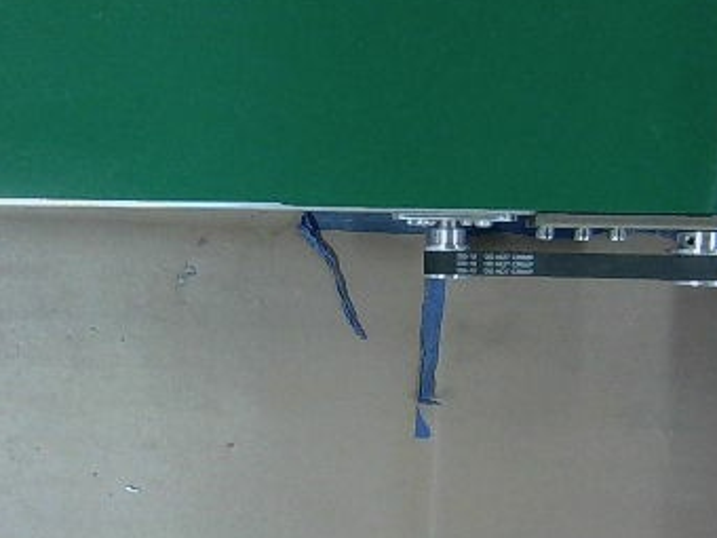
[request] Is the point at (11, 83) nearer the camera than the point at (486, 442) is?
1. No
2. Yes
[reply] 2
[request] Based on this photo, what's the distance between the point at (11, 83) and the point at (108, 387)?
1. 15 cm
2. 7 cm
3. 31 cm
4. 4 cm
[reply] 1
[request] What's the range from the camera to the point at (490, 325)?
1. 46 cm
2. 33 cm
[reply] 1
[request] Would the point at (108, 387) be farther from the viewpoint than the point at (114, 159)?
1. No
2. Yes
[reply] 2
[request] Give me the range from the camera to the point at (28, 353).
1. 47 cm
2. 27 cm
3. 81 cm
4. 139 cm
[reply] 1
[request] What's the 3D distance the point at (119, 437) to the point at (486, 442)?
1. 18 cm
2. 11 cm
[reply] 1
[request] How much is the distance from the point at (28, 353) to the point at (490, 325)?
1. 22 cm
2. 3 cm
3. 6 cm
4. 12 cm
[reply] 1
